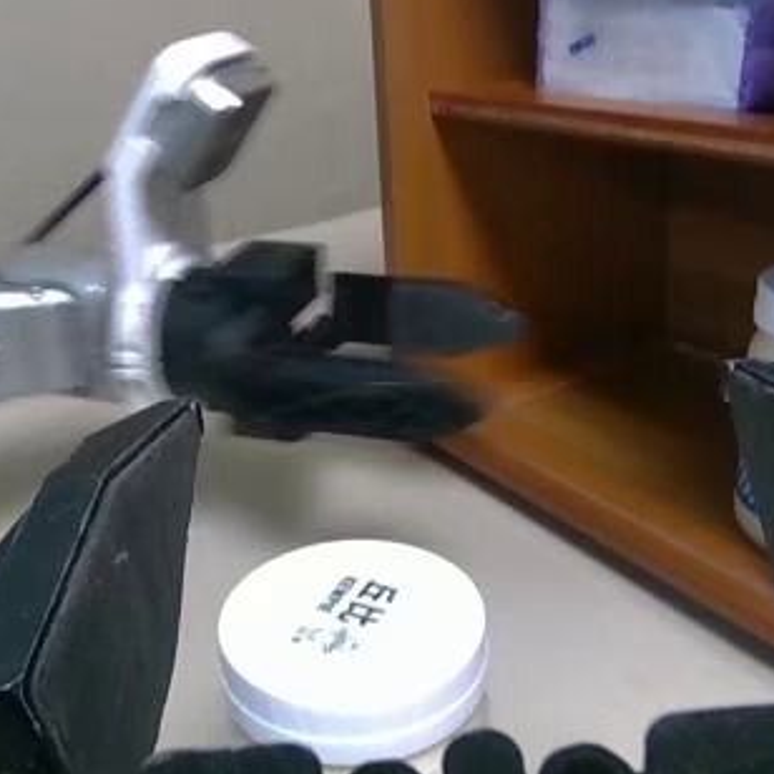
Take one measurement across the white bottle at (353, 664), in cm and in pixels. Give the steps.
Actual size ≈ 4.9 cm
Endpoints: (221, 674), (487, 655)
Apparent size = √((487 - 221)² + (674 - 655)²) = 267 px
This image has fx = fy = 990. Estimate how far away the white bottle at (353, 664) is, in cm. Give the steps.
Distance from the camera = focal length × actual size / apparent size = 990 × 4.9 / 267 = 18.2 cm
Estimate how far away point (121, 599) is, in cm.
8.3
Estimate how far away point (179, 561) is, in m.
0.101
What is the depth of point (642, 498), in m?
0.354
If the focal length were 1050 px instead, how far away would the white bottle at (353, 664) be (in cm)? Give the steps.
Distance from the camera = focal length × actual size / apparent size = 1050 × 4.9 / 267 = 19.3 cm
